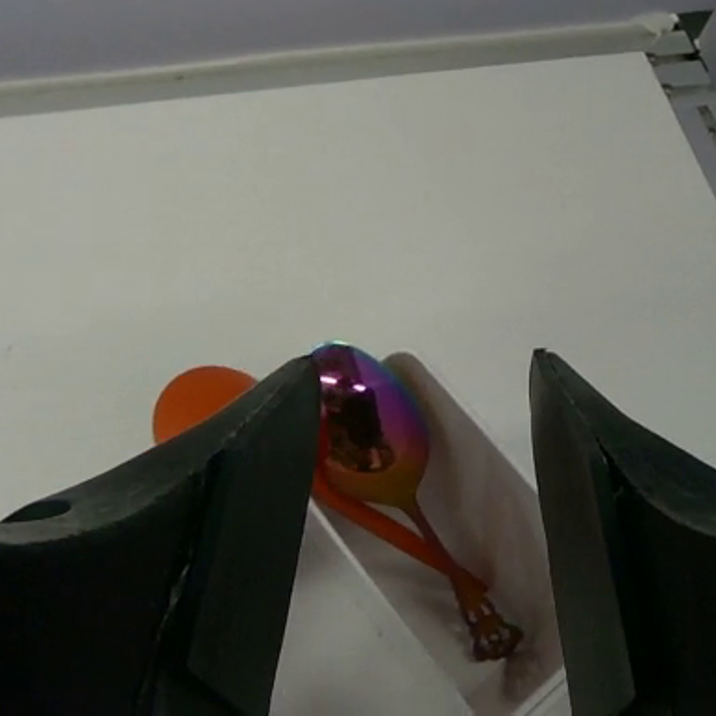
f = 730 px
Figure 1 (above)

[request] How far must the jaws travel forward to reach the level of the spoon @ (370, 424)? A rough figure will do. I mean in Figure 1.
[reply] 18 mm
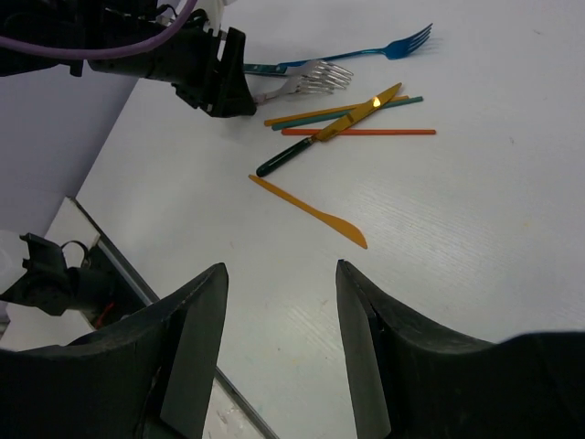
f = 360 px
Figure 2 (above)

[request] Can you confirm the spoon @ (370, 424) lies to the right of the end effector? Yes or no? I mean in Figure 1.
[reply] no
